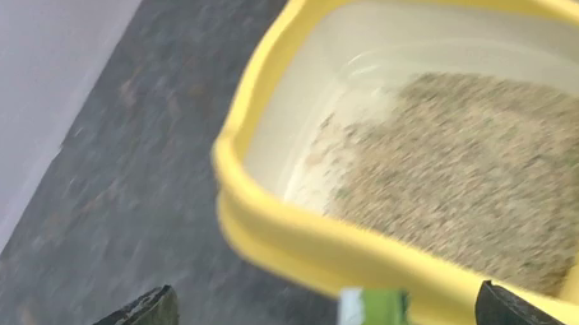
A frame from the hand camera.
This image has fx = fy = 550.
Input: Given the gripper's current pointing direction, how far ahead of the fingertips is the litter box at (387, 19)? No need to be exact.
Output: 38 centimeters or so.
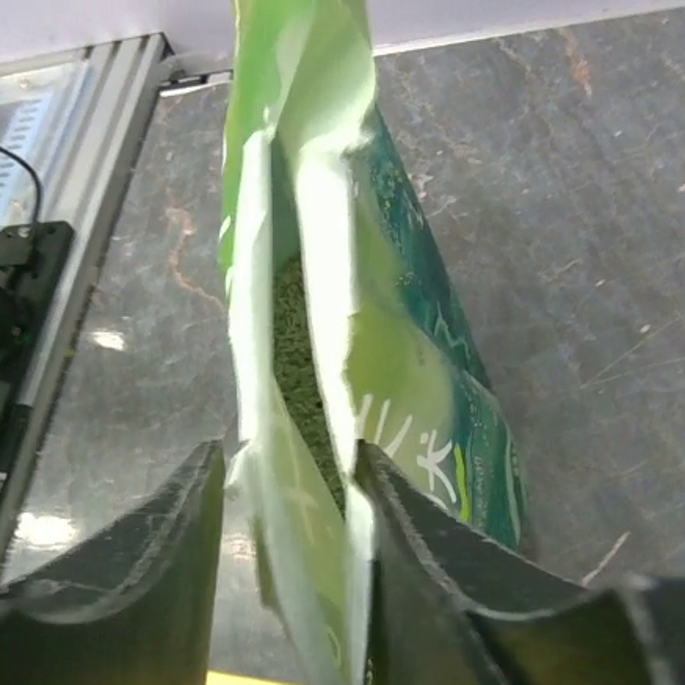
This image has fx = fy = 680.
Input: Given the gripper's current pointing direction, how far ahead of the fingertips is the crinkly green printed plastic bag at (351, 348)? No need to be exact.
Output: 1 centimeter or so.
